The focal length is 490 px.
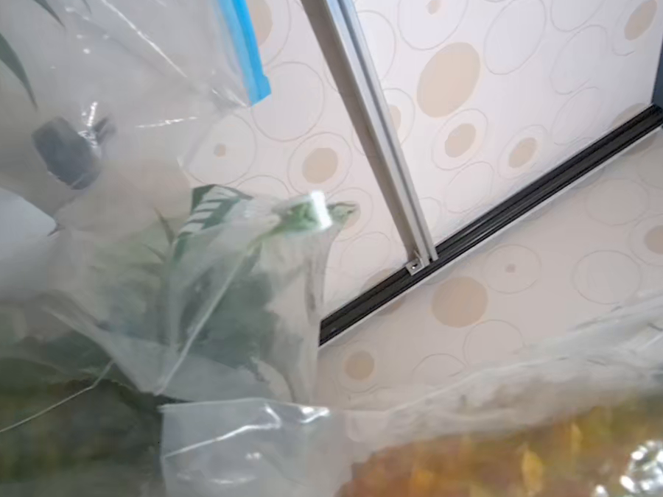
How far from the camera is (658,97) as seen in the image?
0.991 metres

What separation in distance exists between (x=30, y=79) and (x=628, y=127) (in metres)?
1.077

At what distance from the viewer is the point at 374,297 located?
3.250 ft

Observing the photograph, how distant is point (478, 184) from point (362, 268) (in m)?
0.261

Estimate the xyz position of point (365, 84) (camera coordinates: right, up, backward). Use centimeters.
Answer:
(4.5, 20.3, -69.6)

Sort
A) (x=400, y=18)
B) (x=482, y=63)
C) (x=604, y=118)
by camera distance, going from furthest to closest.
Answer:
1. (x=604, y=118)
2. (x=482, y=63)
3. (x=400, y=18)

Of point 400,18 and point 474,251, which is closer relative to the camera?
point 400,18

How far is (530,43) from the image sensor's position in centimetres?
79.7

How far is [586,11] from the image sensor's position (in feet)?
2.625

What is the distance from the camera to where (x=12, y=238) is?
204 millimetres

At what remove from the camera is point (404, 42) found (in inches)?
27.91

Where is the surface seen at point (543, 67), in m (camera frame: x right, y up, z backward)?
(0.338, 0.266, -0.834)

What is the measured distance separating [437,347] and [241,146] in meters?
0.488

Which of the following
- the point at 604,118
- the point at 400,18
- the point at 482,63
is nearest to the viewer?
the point at 400,18

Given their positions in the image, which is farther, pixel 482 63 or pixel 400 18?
pixel 482 63

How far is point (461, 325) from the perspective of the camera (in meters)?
0.919

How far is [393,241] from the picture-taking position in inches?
37.40

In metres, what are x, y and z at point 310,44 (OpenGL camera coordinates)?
(-0.028, 0.239, -0.661)

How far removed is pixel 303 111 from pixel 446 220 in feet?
1.268

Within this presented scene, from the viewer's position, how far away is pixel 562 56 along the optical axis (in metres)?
0.836

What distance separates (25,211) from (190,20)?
98mm

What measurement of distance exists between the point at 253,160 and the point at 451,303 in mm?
466

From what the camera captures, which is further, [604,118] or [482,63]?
[604,118]
